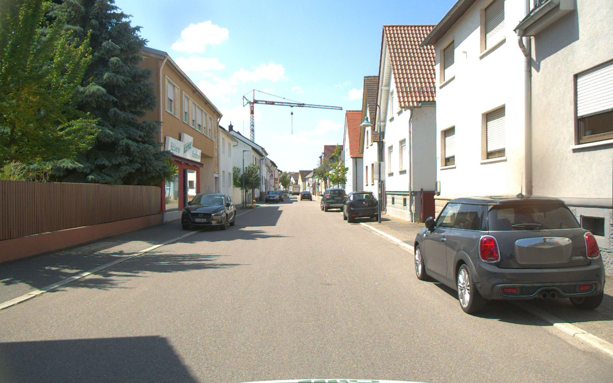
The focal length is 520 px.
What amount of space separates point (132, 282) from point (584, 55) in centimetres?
909

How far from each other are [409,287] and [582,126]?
15.6 feet

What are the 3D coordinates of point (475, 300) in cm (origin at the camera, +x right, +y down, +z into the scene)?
(202, 131, 634)

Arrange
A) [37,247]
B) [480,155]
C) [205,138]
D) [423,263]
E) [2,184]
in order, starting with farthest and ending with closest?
[205,138], [480,155], [37,247], [2,184], [423,263]

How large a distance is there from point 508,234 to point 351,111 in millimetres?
52441

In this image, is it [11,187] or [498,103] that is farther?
[498,103]

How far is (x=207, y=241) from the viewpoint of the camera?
15979 millimetres

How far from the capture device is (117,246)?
14.4 meters

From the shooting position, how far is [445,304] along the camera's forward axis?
23.0ft

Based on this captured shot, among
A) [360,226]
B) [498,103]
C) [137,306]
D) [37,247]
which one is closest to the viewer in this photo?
[137,306]

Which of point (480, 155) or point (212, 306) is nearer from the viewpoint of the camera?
point (212, 306)

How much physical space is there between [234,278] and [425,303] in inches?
137

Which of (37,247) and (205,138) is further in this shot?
(205,138)

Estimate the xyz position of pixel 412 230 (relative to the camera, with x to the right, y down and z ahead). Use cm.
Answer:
(377, 148, 1919)

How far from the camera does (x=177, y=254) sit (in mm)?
12774

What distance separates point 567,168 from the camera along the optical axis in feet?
33.6

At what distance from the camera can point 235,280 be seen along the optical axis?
8.67 m

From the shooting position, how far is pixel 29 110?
1197cm

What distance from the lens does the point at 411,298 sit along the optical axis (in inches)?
289

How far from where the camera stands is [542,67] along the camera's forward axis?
11.2 meters

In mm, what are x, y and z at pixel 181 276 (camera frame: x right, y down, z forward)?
(-2351, 1523, 9313)

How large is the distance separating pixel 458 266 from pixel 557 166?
5.19m

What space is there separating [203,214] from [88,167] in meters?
5.17
